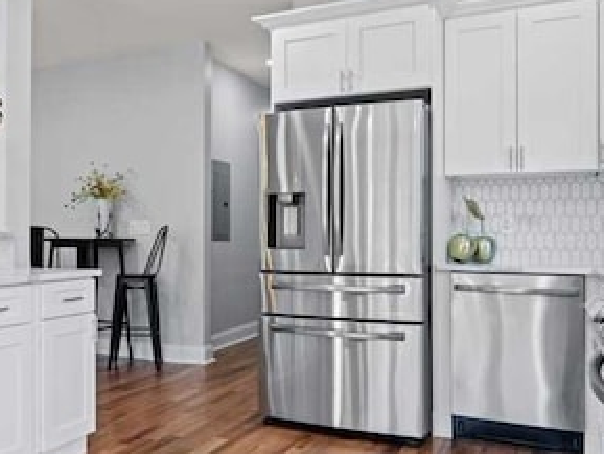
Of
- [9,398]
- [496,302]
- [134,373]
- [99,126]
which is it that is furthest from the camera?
[99,126]

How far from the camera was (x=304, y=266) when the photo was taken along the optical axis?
12.6ft

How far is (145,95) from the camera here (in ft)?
19.8

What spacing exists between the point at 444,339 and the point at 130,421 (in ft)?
6.26

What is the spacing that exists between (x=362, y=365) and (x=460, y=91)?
5.45 feet

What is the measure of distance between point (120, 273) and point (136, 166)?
1.03 m

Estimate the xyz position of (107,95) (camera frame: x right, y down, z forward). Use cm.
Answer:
(-192, -130, 618)

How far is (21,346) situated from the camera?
2.72m

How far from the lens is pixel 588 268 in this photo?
3.73 metres

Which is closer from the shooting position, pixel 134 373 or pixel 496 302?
pixel 496 302

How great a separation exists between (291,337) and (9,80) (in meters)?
2.22

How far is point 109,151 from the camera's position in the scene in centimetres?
613

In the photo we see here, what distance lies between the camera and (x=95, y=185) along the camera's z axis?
5955 mm

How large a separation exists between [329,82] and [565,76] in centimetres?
126

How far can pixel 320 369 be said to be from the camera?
12.4 feet

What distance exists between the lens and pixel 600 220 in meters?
4.04

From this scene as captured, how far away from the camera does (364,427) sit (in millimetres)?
3678

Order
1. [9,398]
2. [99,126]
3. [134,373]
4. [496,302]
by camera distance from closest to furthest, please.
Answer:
[9,398], [496,302], [134,373], [99,126]

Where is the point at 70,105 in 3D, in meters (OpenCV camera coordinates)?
(-2.36, -1.23, 6.32)

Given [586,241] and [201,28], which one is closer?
[586,241]

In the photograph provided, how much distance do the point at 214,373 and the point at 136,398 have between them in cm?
100

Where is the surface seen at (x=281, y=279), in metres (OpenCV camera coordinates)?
(-0.14, 0.31, 3.90)

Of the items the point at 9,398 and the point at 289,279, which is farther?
the point at 289,279
